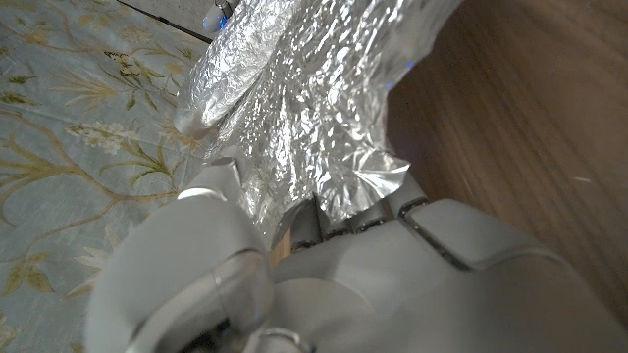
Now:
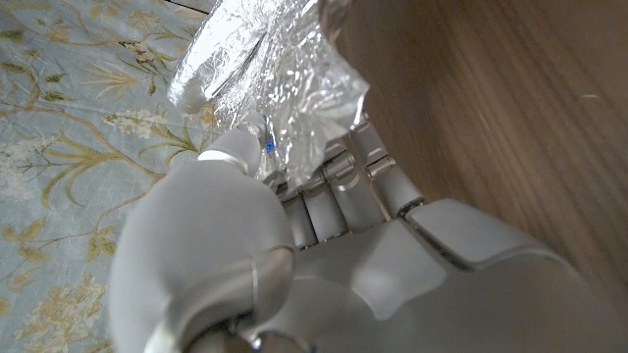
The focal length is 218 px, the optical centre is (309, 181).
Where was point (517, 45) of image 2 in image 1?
[503, 114]
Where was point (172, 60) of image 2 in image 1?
[159, 76]
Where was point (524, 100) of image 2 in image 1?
[511, 174]
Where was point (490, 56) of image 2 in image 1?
[475, 120]
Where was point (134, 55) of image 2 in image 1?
[119, 67]
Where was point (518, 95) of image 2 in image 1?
[505, 167]
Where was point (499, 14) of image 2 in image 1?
[484, 80]
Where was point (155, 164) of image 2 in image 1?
[117, 183]
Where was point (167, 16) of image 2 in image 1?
[162, 34]
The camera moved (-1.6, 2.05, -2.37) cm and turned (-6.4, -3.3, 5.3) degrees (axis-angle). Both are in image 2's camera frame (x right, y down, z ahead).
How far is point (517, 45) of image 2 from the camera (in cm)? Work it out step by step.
In image 1: (503, 114)
Lens distortion: small, but non-square pixels can throw off triangulation
Estimated depth ~ 15.7 cm
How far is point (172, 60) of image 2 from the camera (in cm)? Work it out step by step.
In image 1: (159, 76)
Lens distortion: small, but non-square pixels can throw off triangulation
Estimated depth ~ 59.2 cm
